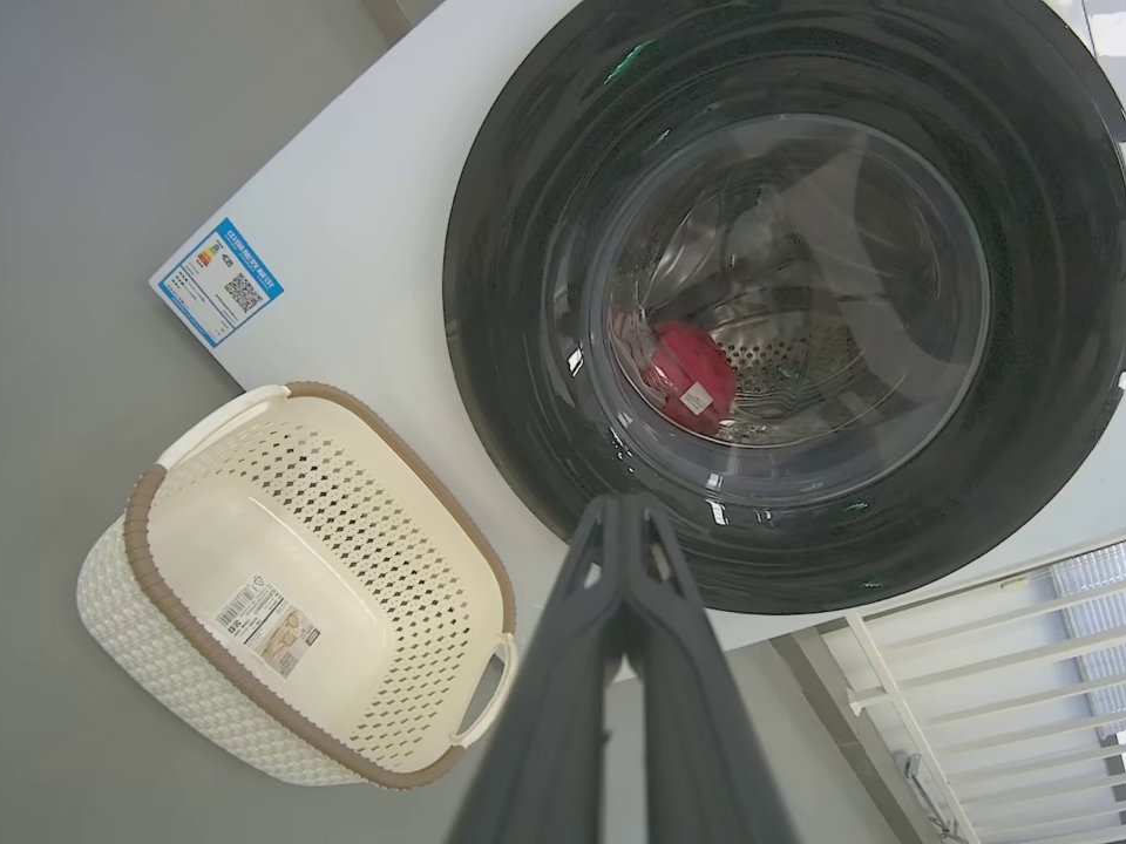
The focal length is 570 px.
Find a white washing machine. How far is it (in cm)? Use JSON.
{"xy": [908, 412], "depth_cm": 43.5}
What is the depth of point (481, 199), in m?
0.351
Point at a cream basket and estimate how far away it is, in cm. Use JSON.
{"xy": [298, 601], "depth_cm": 46.8}
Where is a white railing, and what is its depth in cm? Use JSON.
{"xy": [1002, 736], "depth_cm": 141.9}
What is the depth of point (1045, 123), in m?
0.294
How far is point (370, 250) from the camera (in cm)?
40.3
